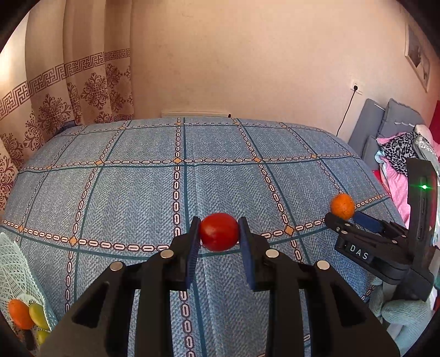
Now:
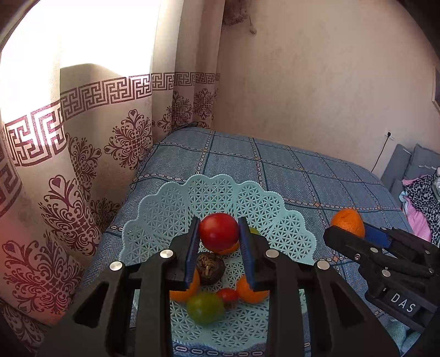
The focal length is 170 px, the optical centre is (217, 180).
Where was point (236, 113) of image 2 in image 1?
[157, 87]
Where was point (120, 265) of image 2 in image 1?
on the gripper
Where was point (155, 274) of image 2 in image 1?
on the gripper
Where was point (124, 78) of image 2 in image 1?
out of view
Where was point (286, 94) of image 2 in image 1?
[213, 53]
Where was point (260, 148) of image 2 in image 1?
[123, 138]
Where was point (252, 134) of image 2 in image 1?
[180, 107]
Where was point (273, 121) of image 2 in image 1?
[202, 87]
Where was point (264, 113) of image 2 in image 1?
[189, 80]
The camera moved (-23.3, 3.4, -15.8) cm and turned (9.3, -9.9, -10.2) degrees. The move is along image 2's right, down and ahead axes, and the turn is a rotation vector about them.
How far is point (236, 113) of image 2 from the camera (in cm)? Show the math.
Match in image 1: (157, 87)
Lens distortion: too large to triangulate
Depth ≈ 107.3 cm
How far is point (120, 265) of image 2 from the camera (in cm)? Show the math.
Match in image 1: it moves with the camera, so can't triangulate
Depth ≈ 6.5 cm
